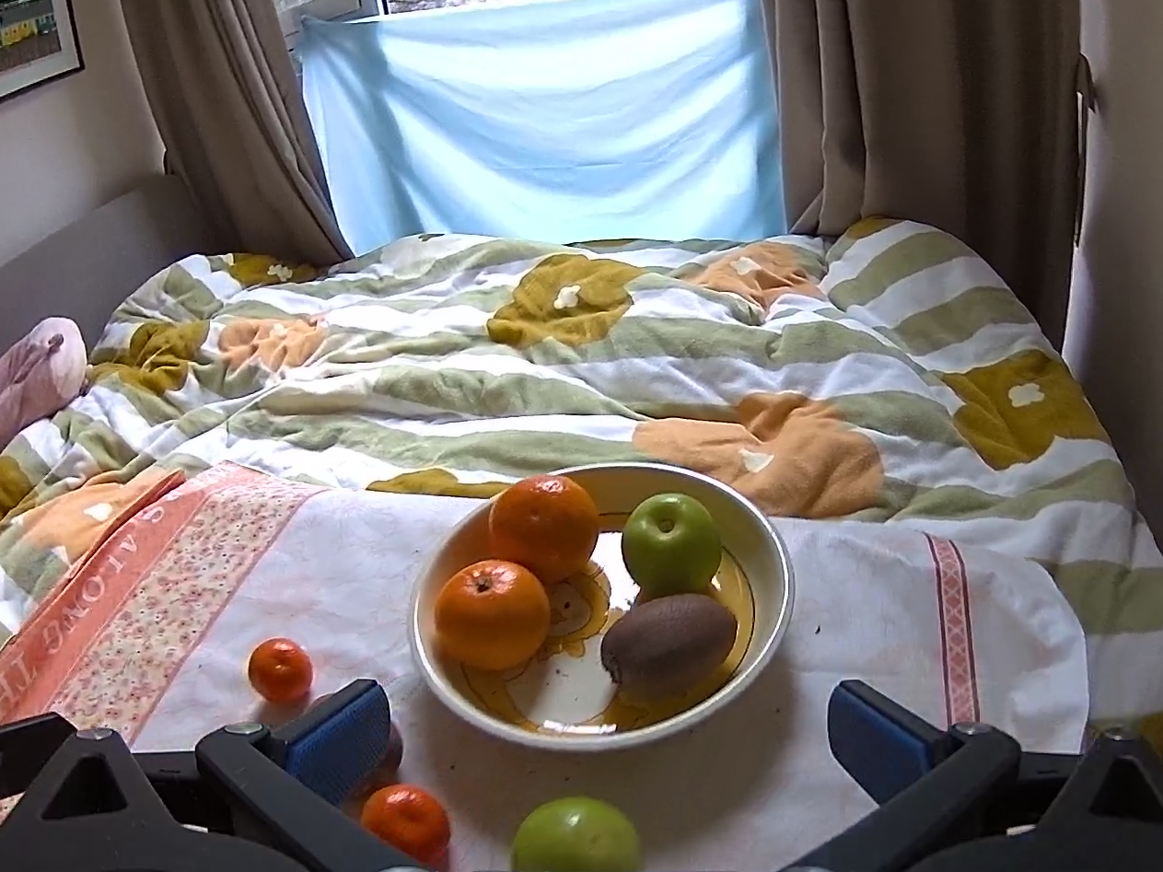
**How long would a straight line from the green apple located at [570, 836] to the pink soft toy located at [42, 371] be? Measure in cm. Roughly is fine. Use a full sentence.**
The Euclidean distance from the green apple located at [570, 836] to the pink soft toy located at [42, 371] measures 130 centimeters.

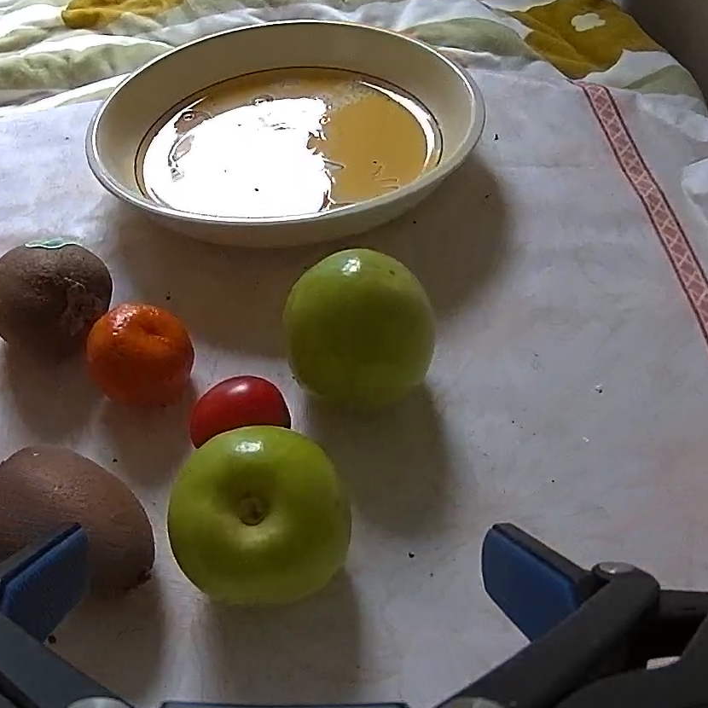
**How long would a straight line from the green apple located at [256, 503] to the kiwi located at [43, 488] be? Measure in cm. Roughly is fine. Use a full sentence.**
The Euclidean distance from the green apple located at [256, 503] to the kiwi located at [43, 488] measures 7 centimeters.

